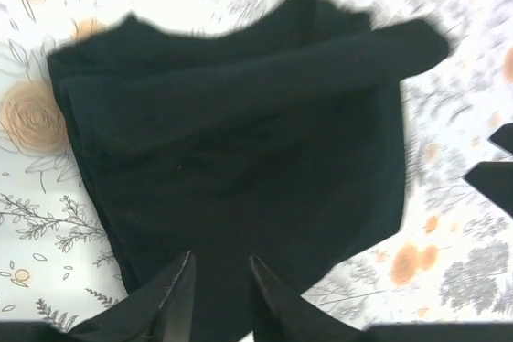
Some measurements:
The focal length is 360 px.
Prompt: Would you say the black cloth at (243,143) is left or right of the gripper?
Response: right

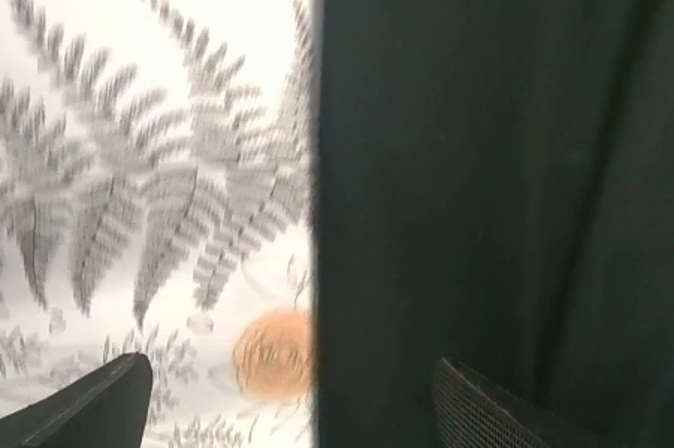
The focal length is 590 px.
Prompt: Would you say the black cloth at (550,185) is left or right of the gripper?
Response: right

